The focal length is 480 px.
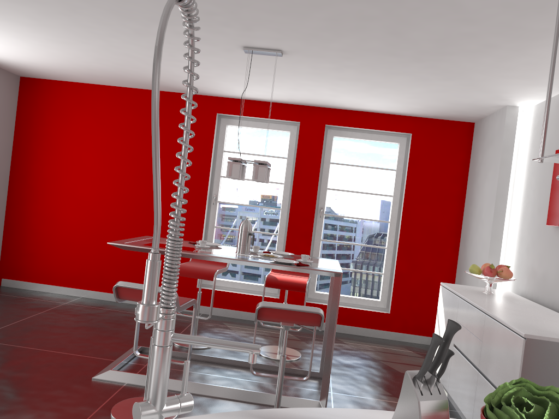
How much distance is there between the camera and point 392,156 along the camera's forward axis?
5736 mm

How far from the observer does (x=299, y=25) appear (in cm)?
317

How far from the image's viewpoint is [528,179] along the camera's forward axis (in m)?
4.43

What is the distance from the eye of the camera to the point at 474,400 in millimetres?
3247

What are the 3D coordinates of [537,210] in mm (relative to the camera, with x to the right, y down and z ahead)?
(2219, 12, 4165)

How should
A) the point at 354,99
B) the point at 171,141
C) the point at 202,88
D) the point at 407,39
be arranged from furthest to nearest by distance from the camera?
the point at 171,141
the point at 202,88
the point at 354,99
the point at 407,39

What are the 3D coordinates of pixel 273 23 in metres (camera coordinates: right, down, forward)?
(-0.04, -1.23, 3.20)

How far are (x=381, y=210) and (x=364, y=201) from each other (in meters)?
0.24

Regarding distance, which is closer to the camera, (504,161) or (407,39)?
(407,39)

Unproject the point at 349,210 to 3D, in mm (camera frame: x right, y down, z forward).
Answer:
(837, 10, 5780)

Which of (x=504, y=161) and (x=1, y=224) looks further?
(x=1, y=224)

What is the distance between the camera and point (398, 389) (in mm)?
4024

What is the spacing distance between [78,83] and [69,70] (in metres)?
0.64

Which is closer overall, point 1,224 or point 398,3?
point 398,3

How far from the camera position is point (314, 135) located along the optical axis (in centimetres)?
568

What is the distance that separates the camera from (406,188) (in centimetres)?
560

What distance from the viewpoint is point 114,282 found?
232 inches

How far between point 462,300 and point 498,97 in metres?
1.91

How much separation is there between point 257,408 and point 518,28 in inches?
115

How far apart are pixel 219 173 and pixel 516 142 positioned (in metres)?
3.27

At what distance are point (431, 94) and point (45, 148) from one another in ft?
14.9

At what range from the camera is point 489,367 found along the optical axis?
3043mm

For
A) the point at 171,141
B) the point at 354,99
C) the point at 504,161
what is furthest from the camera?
the point at 171,141
